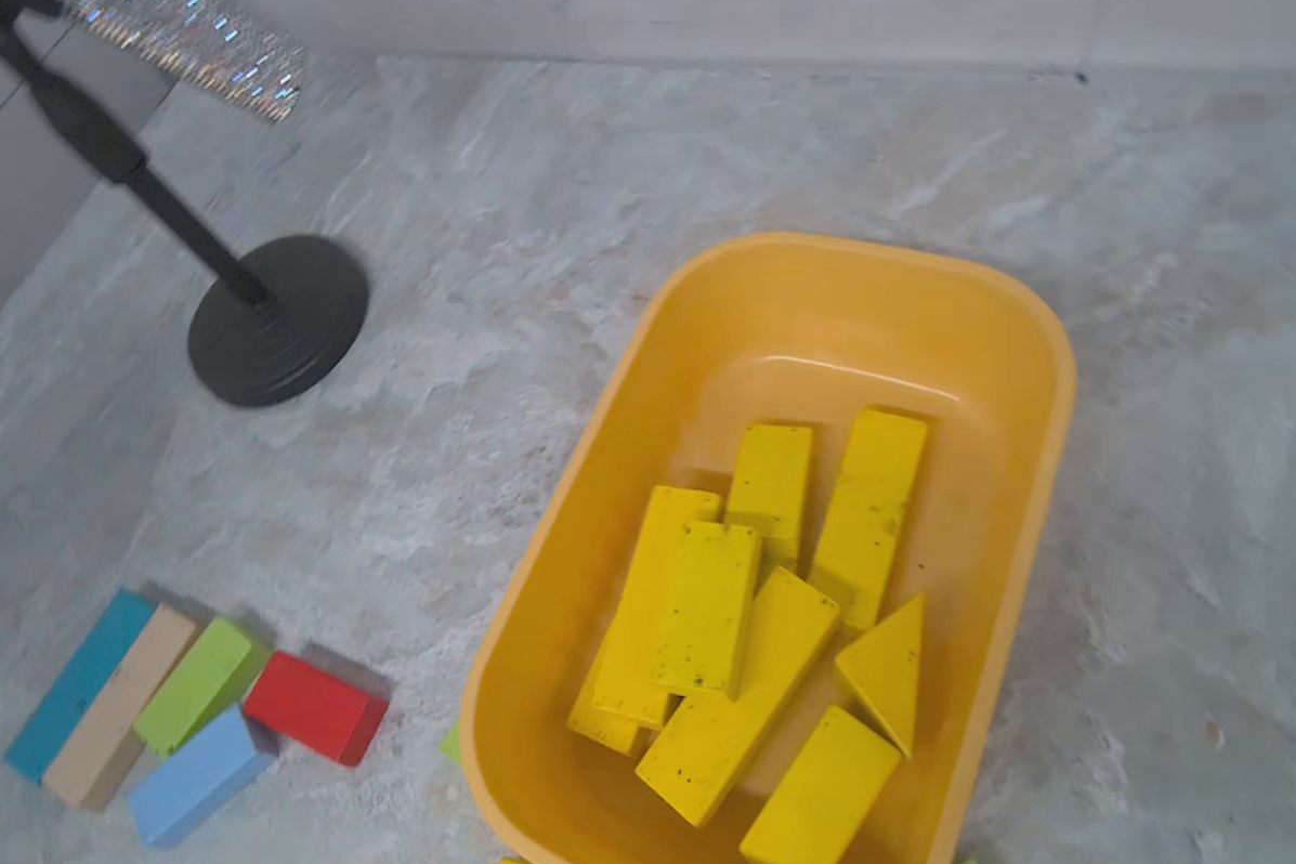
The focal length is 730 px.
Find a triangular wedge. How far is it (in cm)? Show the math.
Pixel: (889, 667)
Edge pixels: (837, 672), (919, 678)
Span in the image = sqrt((919 - 837)^2 + (678 - 672)^2) = 82 px
Real span: about 2.9 cm
Depth = focal length * real span / span in the image = 730 * 2.9 / 82 = 25.8 cm
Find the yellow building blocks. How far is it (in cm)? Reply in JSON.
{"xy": [725, 638], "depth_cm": 26.5}
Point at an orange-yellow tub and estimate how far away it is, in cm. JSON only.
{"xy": [841, 247], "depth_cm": 30.2}
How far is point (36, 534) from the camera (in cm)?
43.6
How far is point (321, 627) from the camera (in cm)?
36.2
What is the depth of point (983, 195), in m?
0.374
